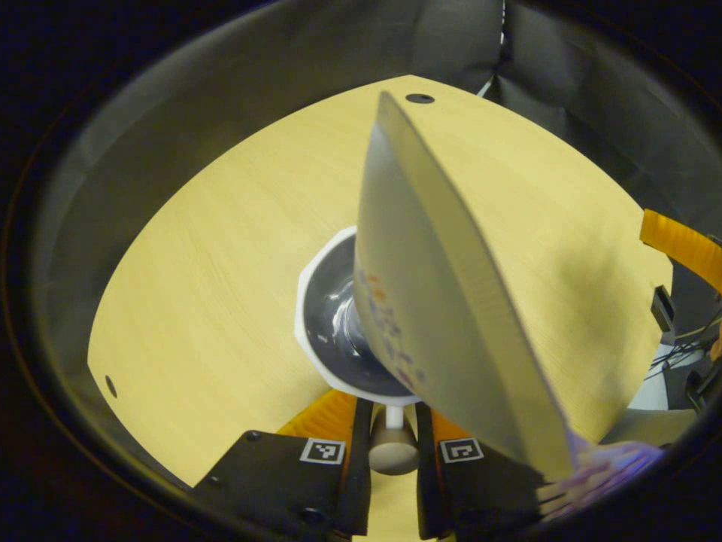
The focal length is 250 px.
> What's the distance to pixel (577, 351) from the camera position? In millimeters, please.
169
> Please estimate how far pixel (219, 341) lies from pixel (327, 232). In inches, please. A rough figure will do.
7
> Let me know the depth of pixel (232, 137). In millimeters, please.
340
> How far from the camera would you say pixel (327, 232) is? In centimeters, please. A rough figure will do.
26
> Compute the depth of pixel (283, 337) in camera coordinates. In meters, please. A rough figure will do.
0.22
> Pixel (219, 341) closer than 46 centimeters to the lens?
yes
